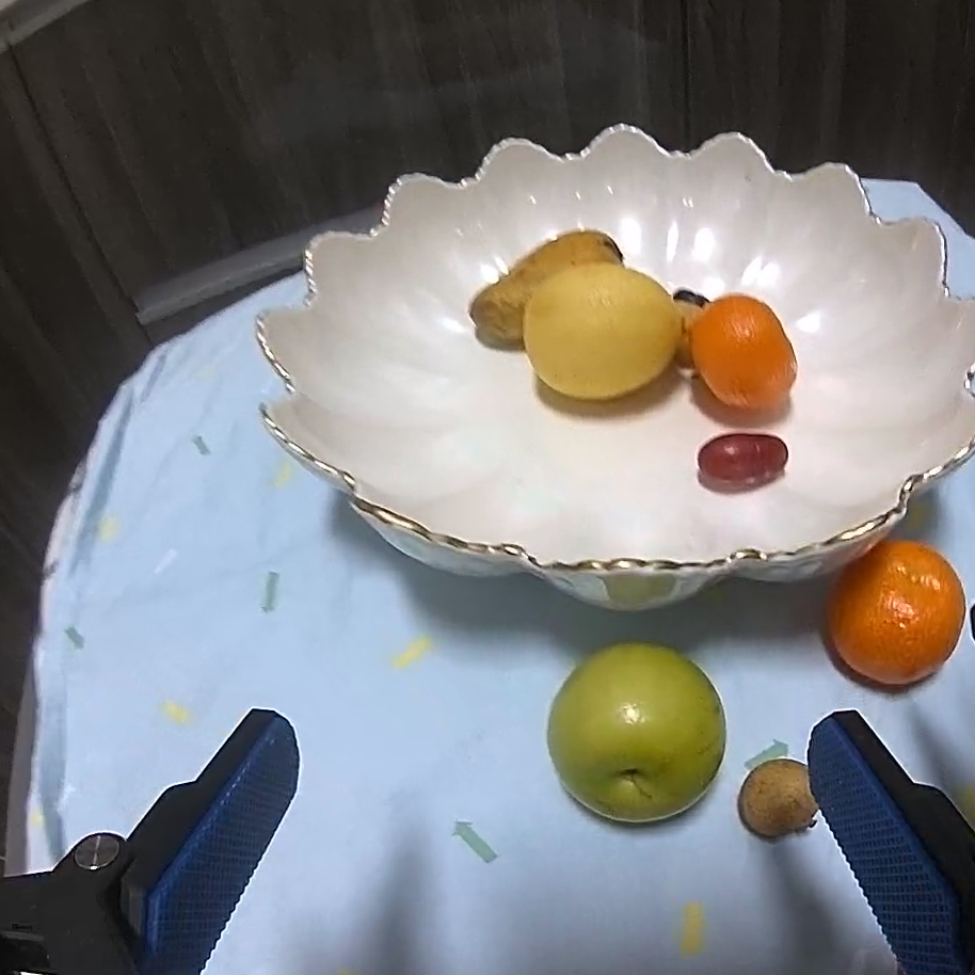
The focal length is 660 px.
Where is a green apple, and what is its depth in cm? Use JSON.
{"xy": [634, 731], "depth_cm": 15.1}
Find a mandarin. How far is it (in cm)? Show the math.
Pixel: (741, 350)
Edges: (706, 305), (783, 408)
Size in the image = sqrt((783 - 706)**2 + (408 - 305)**2) = 129 px
True size ~ 4.9 cm
Depth = focal length * true size / size in the image = 660 * 4.9 / 129 = 25.1 cm
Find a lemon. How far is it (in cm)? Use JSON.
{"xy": [600, 332], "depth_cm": 23.4}
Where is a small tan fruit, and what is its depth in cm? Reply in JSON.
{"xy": [777, 797], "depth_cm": 15.7}
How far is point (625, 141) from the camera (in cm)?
30.9
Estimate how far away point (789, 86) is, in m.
0.513
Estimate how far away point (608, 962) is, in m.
0.149
